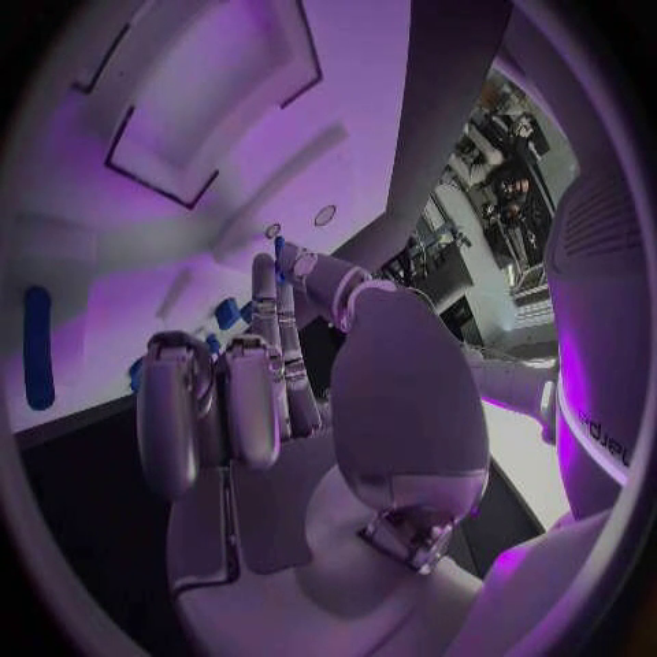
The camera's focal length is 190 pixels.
Checking: how far is the spot at pixel (327, 245) from my camera right now? No need to be exact. Tell me briefly.
22 cm, roughly.

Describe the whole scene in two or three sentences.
A jointed robot hand reaches over a pale work surface, with its thumb and fingertips brought together. Several blue items lie on the surface, and purple light tints much of the view. A cluttered area with dark equipment is visible in the background at the upper right.

The point located at (178, 164): more than 3 cm from the lens or not? (Y/N)
Y

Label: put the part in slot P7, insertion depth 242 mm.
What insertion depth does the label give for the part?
242 mm

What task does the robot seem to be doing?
Picking up or placing a small part

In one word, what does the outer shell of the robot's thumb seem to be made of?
Plastic

